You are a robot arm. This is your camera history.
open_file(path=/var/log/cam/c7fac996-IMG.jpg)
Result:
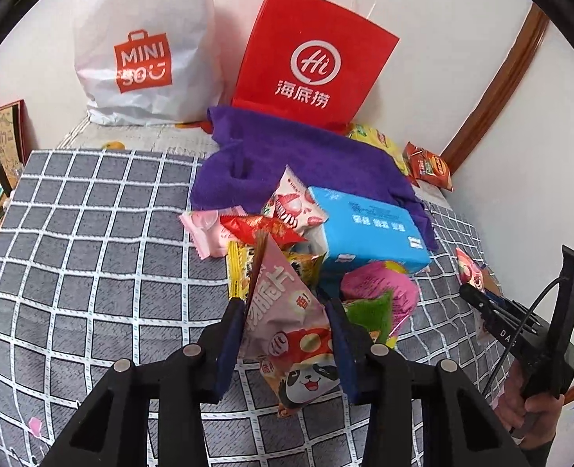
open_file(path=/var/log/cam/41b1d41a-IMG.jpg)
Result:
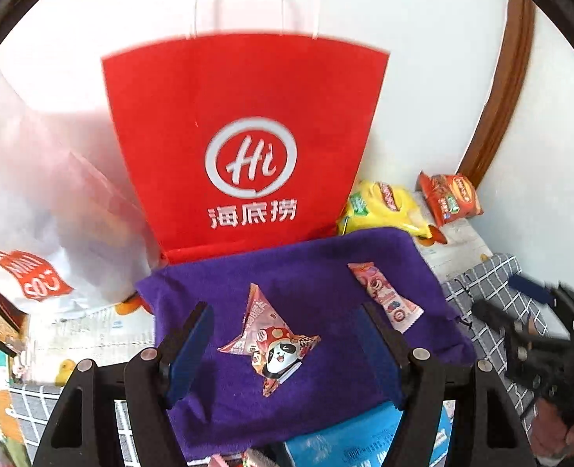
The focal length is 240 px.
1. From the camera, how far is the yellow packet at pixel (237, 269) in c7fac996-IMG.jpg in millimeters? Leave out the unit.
202
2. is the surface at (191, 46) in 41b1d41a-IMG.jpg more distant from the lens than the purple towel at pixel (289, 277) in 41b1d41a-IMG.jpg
no
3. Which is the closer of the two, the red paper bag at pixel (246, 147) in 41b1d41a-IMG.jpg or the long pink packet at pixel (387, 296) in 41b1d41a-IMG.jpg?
red paper bag
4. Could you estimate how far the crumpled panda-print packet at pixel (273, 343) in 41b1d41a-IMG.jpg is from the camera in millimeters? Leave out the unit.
200
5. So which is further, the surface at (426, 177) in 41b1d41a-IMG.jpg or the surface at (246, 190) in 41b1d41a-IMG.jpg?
surface at (426, 177) in 41b1d41a-IMG.jpg
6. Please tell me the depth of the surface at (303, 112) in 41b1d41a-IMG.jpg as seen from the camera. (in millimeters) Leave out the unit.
186
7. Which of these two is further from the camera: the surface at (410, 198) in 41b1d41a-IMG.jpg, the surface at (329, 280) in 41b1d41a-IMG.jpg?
surface at (410, 198) in 41b1d41a-IMG.jpg
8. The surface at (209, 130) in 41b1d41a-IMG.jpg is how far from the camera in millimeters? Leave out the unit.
175
